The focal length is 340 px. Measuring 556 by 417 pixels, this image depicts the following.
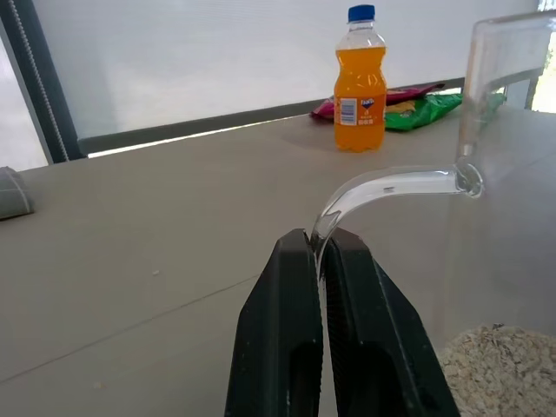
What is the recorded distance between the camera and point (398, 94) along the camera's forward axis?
0.532 metres

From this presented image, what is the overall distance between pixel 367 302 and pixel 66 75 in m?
0.685

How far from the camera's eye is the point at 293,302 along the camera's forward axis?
0.213 ft

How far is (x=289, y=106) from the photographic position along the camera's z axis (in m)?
0.800

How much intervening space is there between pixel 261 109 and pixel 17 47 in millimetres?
443

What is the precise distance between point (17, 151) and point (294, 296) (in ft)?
2.285

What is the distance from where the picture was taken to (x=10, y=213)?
304 mm

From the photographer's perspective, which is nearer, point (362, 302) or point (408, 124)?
point (362, 302)

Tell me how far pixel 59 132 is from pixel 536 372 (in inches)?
27.23

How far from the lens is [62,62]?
56.8 centimetres

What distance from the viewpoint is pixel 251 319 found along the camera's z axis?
66 millimetres

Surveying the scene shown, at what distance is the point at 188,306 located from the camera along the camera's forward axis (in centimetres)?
18.6

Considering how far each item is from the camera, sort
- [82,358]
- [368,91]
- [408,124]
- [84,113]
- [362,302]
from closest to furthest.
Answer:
1. [362,302]
2. [82,358]
3. [368,91]
4. [408,124]
5. [84,113]

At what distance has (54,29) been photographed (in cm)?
55.0

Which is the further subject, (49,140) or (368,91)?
(49,140)

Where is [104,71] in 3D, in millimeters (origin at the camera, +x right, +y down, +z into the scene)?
(-311, -248, 603)

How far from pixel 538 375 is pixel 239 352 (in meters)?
0.123

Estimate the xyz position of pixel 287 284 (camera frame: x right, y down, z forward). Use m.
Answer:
(0.002, 0.015, 0.069)

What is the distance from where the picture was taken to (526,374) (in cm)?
12.4

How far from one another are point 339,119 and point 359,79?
51 millimetres

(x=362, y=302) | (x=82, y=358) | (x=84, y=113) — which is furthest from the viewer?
(x=84, y=113)

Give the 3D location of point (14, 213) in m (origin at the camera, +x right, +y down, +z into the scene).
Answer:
(-0.240, 0.002, 0.306)

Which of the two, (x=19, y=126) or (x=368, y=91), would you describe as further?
(x=19, y=126)
